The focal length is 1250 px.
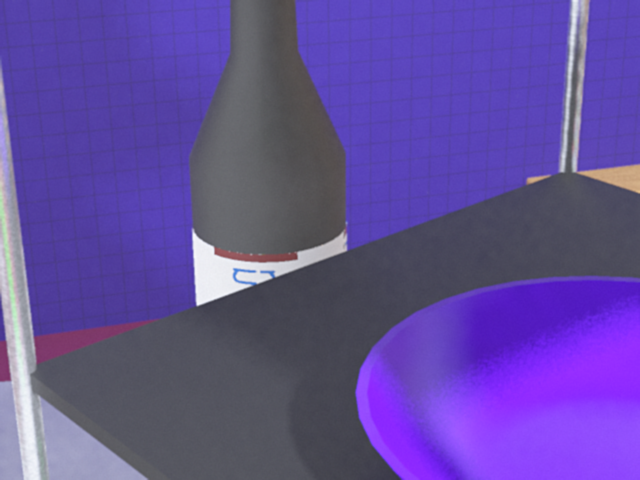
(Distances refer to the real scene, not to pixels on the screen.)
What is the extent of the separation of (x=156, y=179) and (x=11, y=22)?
47.2 centimetres

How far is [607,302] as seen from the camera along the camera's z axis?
409 mm

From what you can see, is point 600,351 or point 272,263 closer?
point 600,351

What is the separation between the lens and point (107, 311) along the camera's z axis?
289.8 cm

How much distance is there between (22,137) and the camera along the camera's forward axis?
268.5cm

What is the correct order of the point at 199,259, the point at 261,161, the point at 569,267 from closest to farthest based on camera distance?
1. the point at 569,267
2. the point at 261,161
3. the point at 199,259

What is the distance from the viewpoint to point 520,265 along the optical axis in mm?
492

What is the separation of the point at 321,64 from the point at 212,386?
2.450 meters

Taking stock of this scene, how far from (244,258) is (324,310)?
134mm

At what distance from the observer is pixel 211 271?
598 millimetres

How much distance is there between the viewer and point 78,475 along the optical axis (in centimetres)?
68.2

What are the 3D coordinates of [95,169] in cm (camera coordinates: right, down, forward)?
(-49.7, -15.6, 275.9)

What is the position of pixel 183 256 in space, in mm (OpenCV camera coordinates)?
(-318, 38, 2900)

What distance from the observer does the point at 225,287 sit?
0.596 meters

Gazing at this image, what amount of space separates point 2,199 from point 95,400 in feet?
0.231

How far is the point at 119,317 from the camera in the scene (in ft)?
9.555

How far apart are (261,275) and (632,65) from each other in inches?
103.31

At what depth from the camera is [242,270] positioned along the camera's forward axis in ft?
1.927

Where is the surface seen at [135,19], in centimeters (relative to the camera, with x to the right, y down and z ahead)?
(-39.4, -47.0, 265.7)

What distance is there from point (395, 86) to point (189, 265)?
63.6 centimetres

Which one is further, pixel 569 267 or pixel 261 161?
pixel 261 161

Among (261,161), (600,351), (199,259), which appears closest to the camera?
(600,351)

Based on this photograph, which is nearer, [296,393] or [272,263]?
[296,393]
